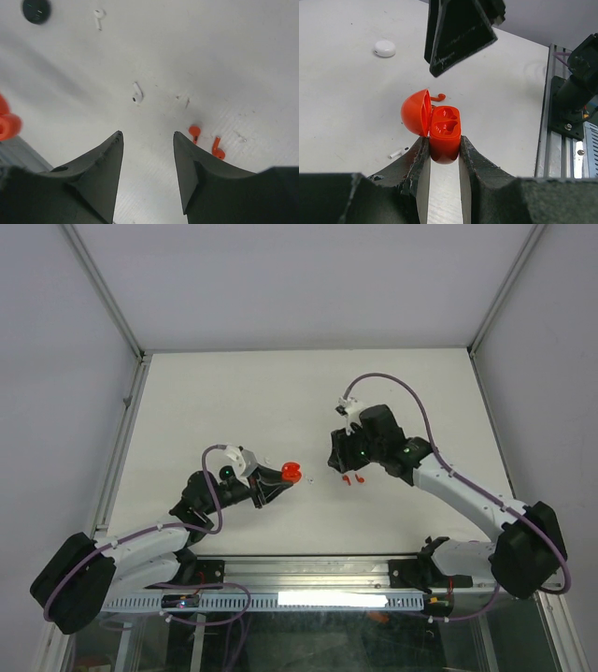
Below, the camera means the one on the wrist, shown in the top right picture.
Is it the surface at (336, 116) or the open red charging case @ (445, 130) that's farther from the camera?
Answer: The more distant is the surface at (336, 116).
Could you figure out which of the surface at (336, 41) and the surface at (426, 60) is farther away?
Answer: My answer is the surface at (336, 41).
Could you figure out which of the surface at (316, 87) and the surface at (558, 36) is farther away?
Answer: Looks like the surface at (558, 36).
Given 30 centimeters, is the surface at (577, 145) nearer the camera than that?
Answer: nope
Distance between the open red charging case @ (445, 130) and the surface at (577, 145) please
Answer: About 36.0 centimeters apart.
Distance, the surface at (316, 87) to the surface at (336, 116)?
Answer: ~8.5 centimeters
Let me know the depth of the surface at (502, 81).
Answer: I'd say 47.1 centimeters.
